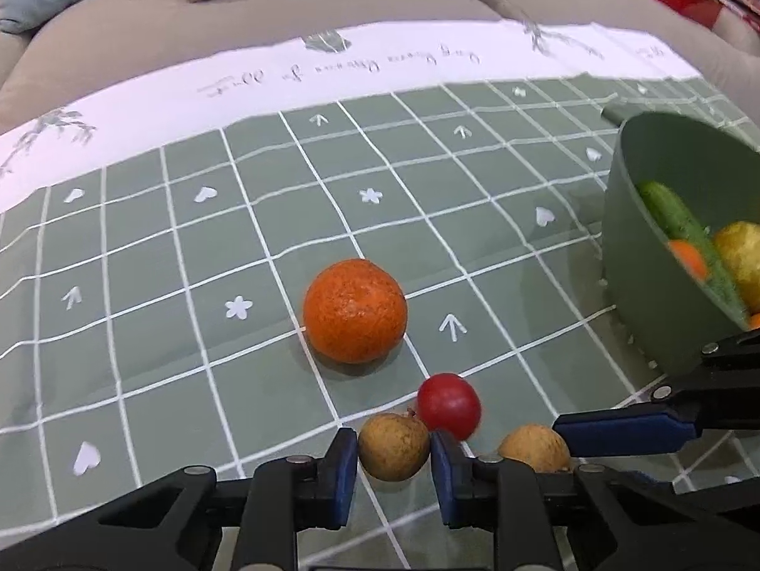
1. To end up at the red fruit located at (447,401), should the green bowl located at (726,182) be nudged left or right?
left
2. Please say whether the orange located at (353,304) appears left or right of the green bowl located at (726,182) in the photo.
left
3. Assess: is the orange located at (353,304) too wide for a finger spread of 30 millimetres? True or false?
true
